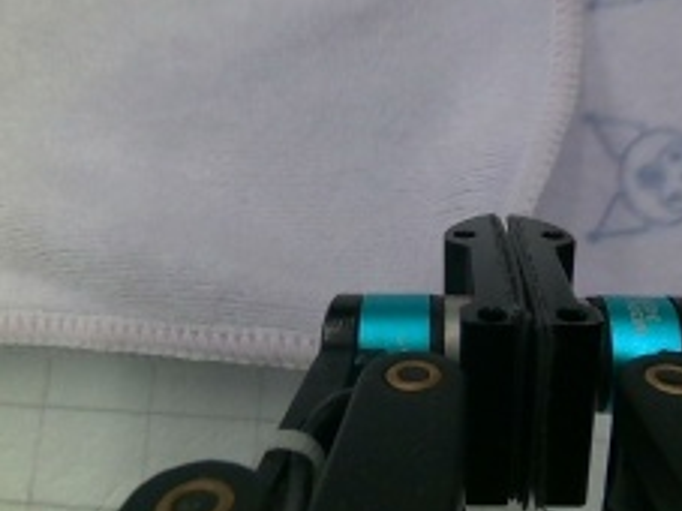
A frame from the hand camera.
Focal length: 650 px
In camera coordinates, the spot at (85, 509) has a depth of 14.7 centimeters.
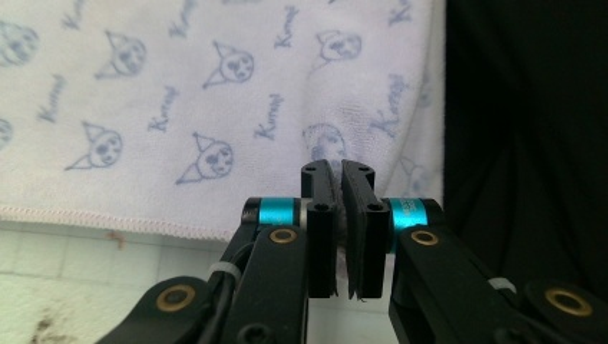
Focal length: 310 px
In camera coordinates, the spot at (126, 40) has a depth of 16.5 centimeters.
